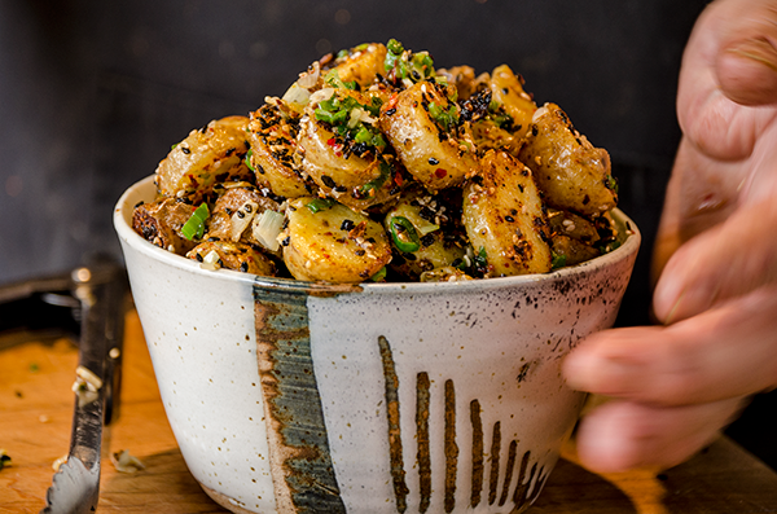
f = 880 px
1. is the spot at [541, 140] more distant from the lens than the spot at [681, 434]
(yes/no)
Yes.
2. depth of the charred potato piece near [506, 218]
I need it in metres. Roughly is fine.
Around 0.26 m.
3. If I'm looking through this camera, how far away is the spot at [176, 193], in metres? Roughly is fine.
Around 0.29 m.
